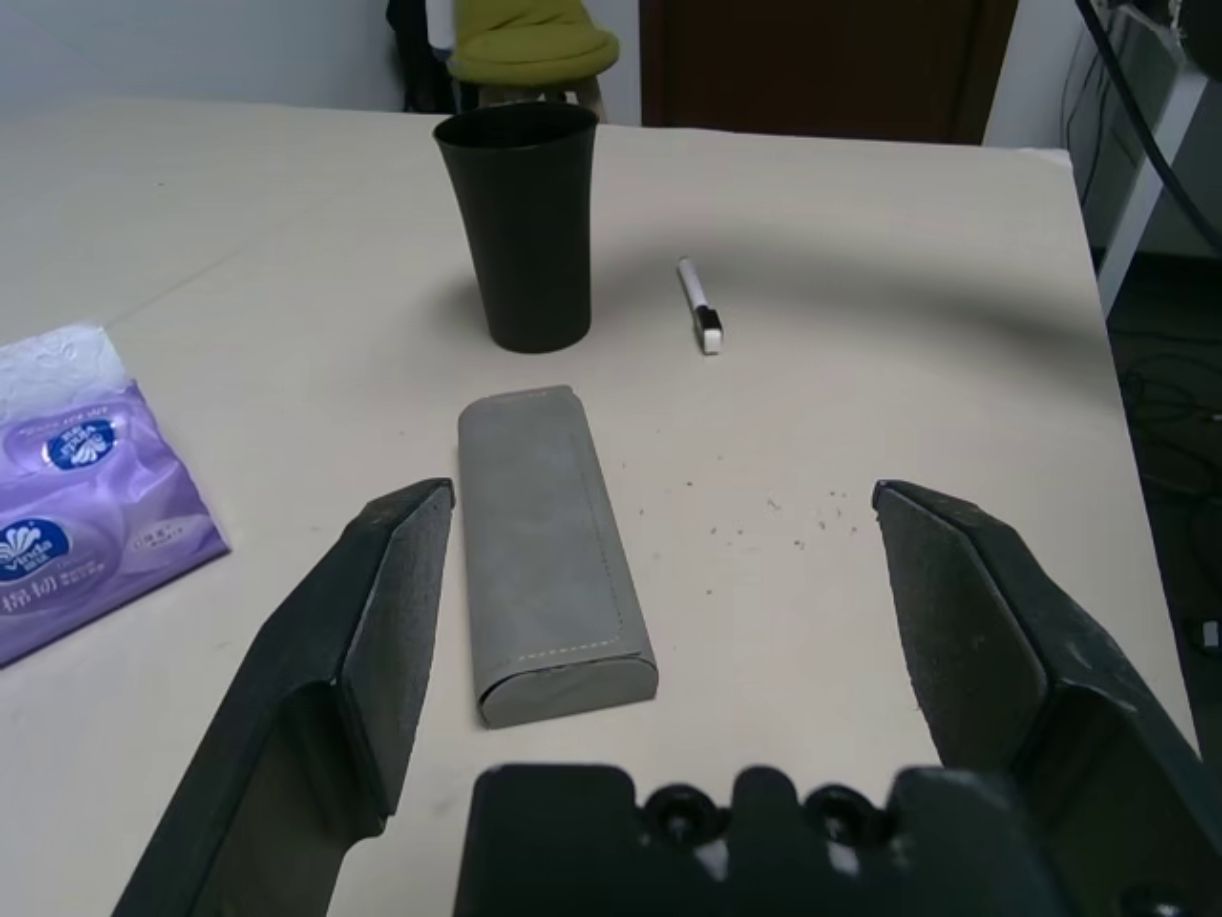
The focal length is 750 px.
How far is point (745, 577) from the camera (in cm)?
28.4
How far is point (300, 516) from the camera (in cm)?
32.4
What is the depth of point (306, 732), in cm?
7.9
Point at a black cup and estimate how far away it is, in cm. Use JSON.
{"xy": [520, 161], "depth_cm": 34.0}
